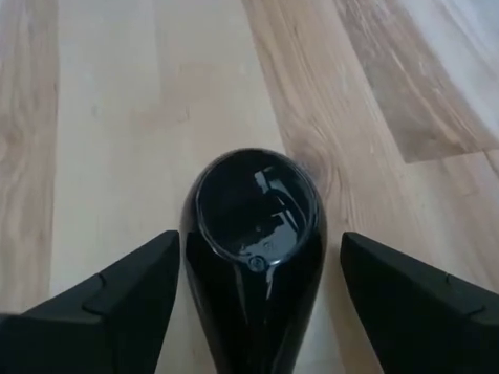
From the camera, how far is the little black teardrop plate at [255, 233]? 9.9 cm
Need to align with the little black teardrop plate at [255, 233]: what's my horizontal and vertical correction? left by 0.3 cm, up by 0.8 cm
